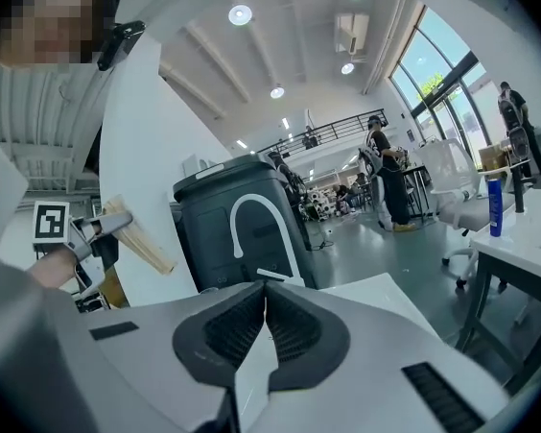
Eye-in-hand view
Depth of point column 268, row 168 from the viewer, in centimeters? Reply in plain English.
From the viewpoint of this photo, point column 268, row 168 is 62.8 cm away.
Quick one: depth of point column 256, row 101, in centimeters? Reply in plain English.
From where the picture was taken, point column 256, row 101 is about 467.5 cm away.
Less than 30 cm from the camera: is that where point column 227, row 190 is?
No.
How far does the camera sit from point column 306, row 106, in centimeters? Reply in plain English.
From where the picture was taken, point column 306, row 106 is about 457.3 cm away.
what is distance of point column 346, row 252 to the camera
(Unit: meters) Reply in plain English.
From where the picture was taken, point column 346, row 252 is about 1.983 m away.
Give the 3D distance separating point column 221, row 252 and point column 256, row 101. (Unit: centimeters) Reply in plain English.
The straight-line distance between point column 221, row 252 and point column 256, row 101 is 617.2 cm.
